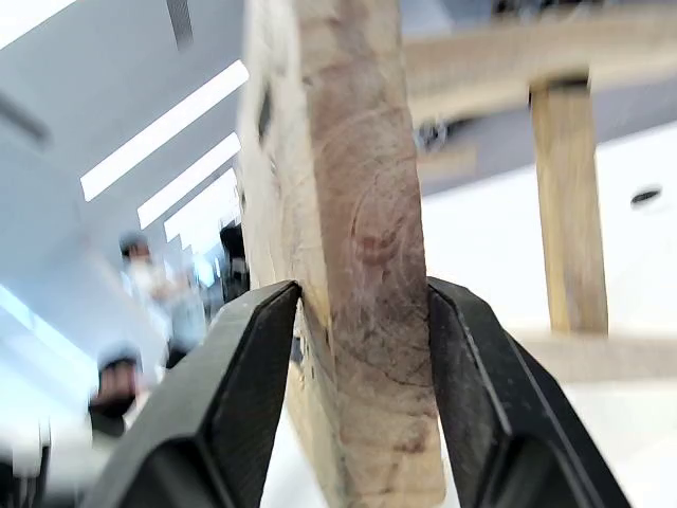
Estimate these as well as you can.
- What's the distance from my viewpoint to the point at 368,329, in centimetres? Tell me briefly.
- Measured from the camera, the point at 368,329 is 8.5 centimetres away.
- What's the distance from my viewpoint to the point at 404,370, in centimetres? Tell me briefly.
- Measured from the camera, the point at 404,370 is 8.8 centimetres away.
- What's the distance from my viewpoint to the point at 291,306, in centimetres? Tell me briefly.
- Measured from the camera, the point at 291,306 is 9.2 centimetres away.
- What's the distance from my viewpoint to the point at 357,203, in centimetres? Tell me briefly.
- Measured from the camera, the point at 357,203 is 8.3 centimetres away.
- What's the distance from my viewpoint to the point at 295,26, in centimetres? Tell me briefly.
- Measured from the camera, the point at 295,26 is 7.6 centimetres away.
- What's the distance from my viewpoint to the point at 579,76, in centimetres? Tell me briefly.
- Measured from the camera, the point at 579,76 is 12.9 centimetres away.
